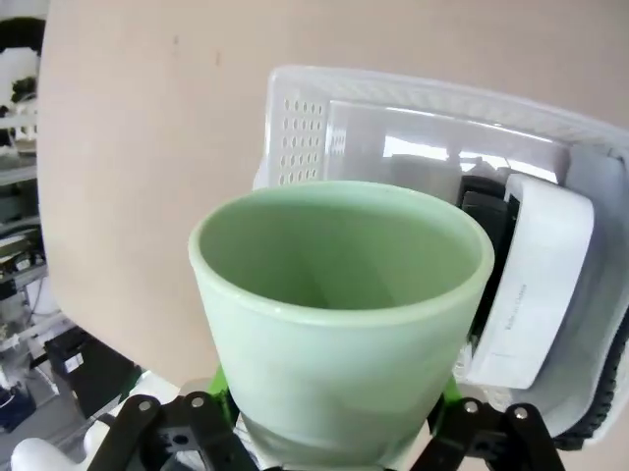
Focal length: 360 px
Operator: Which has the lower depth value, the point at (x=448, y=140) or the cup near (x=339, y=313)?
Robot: The cup near (x=339, y=313).
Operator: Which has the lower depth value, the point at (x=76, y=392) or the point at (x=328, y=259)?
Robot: The point at (x=328, y=259).
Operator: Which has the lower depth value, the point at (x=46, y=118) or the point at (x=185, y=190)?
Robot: The point at (x=185, y=190).
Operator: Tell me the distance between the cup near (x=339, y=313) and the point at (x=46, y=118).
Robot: About 22.6 inches.
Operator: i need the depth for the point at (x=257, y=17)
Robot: About 10.2 inches.
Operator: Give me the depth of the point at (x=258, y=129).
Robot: About 11.4 inches.
